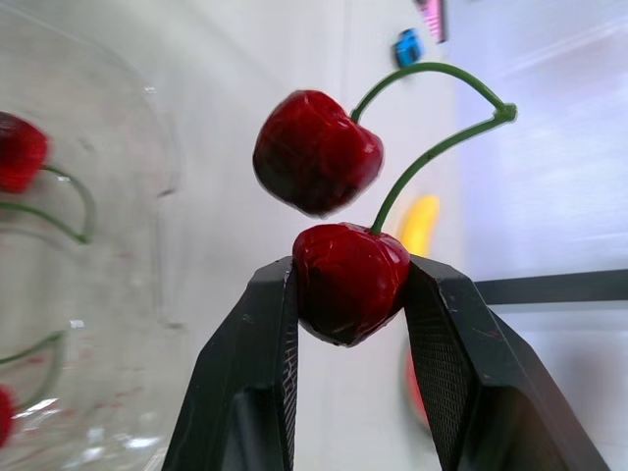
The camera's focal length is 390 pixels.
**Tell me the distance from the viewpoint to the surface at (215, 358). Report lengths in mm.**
63 mm

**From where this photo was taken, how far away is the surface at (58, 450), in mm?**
164 mm

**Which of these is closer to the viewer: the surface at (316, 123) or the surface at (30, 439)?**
the surface at (316, 123)

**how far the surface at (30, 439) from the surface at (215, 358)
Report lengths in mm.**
155 mm

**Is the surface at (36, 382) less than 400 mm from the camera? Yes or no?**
yes

